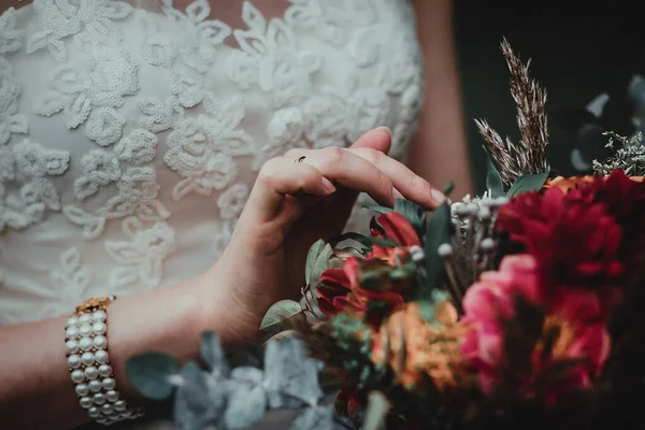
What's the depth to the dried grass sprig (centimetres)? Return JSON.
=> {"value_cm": 37.5}
